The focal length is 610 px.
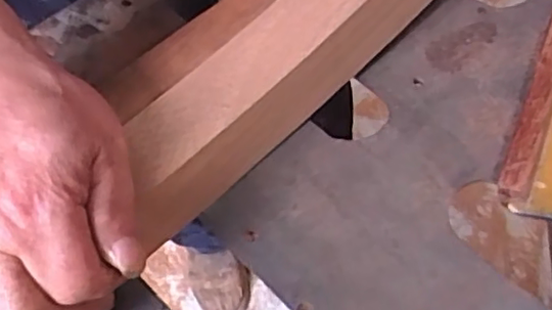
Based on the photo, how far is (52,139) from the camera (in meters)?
0.264

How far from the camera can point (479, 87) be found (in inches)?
14.42

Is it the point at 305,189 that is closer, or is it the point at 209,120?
the point at 209,120

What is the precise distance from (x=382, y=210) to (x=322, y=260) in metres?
0.043

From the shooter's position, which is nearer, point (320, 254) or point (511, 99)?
point (320, 254)

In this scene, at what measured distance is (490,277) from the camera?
0.992 ft

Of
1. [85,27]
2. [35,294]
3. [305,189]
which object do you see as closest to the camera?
[35,294]

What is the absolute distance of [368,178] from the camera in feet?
1.118

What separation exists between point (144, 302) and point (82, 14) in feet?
0.713

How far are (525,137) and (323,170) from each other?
0.369ft

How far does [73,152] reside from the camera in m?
0.266

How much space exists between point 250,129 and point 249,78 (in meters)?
0.027

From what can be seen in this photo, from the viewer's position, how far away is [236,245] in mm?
332

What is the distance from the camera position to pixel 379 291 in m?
0.306

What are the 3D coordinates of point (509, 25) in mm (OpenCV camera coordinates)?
(155, -86, 392)

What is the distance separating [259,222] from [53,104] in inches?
4.76

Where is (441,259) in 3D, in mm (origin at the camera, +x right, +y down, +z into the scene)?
(84, 53, 309)

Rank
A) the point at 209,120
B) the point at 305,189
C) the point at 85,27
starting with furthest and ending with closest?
the point at 85,27 > the point at 305,189 > the point at 209,120

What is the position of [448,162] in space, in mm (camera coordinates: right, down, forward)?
(98, 4, 340)

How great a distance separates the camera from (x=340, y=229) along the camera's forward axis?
0.329 m

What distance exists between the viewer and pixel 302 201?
1.120ft

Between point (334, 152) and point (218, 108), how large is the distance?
0.077 meters
